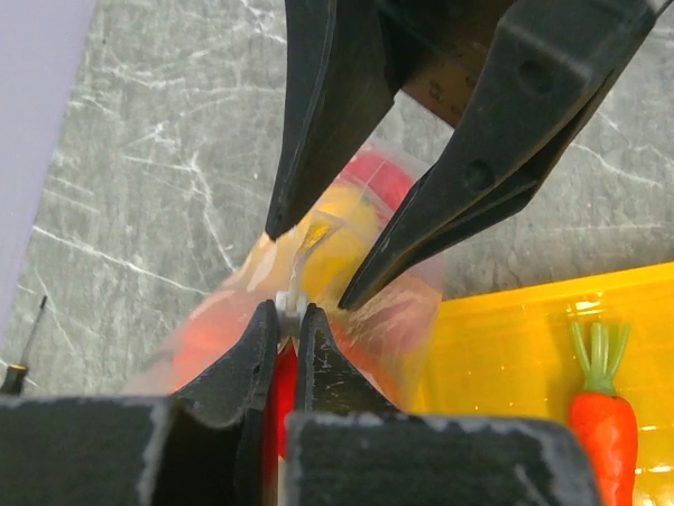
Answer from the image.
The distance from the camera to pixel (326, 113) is 0.156 m.
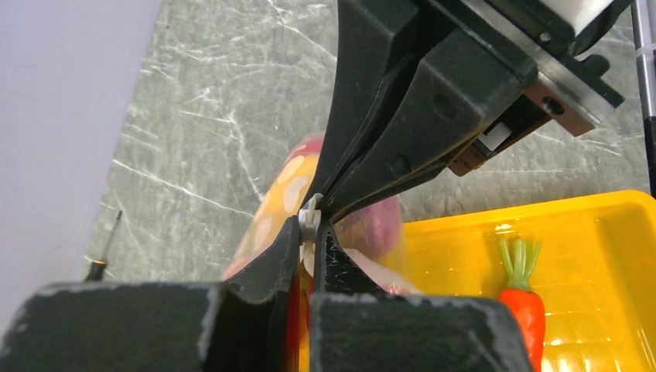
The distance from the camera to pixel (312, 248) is 0.119 m.
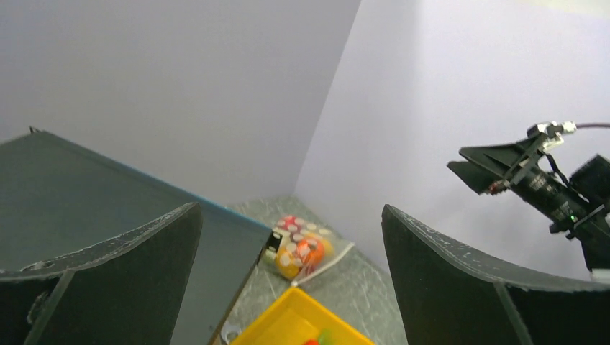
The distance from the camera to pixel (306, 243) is 0.859 m.
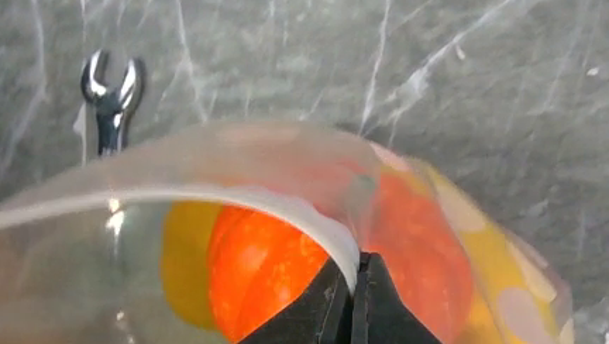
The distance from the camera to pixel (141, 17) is 0.429 m.
